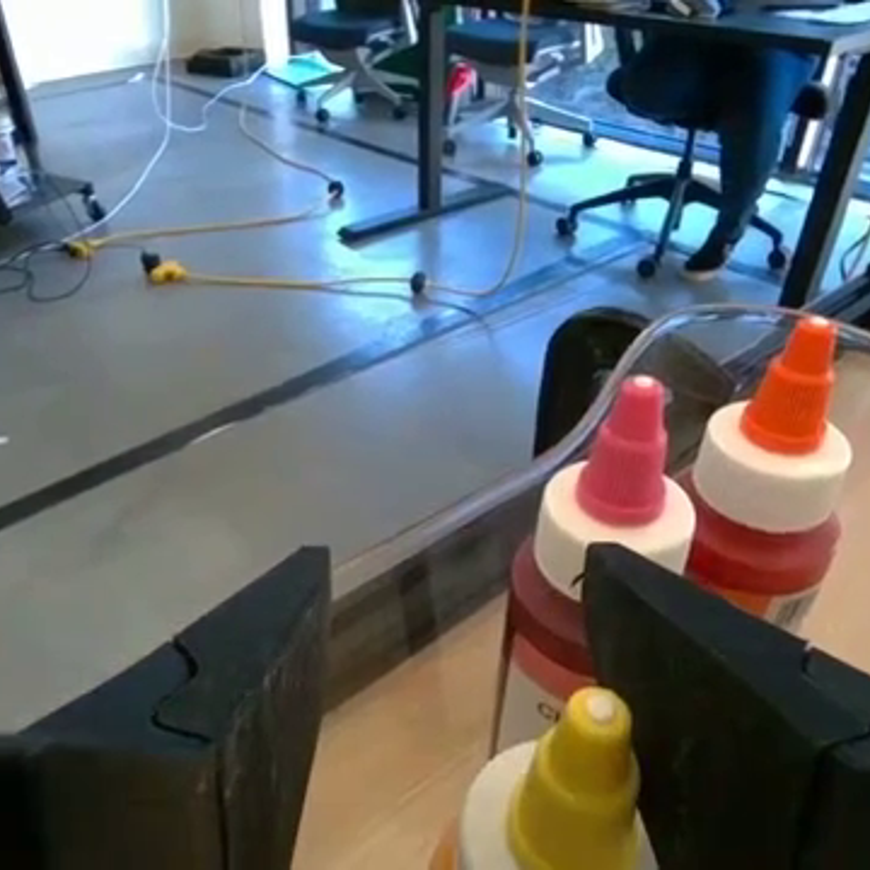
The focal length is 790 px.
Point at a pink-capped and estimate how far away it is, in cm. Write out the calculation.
Position in the image: (619, 494)
Opposite edges: (621, 385), (621, 525)
Size in pixels = 525 - 385 = 140 px
True size ≈ 2.5 cm
Depth = focal length * true size / size in pixels = 790 * 2.5 / 140 = 14.1 cm
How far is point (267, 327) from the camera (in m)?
2.112
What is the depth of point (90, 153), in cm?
342.4
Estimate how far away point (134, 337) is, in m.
2.090
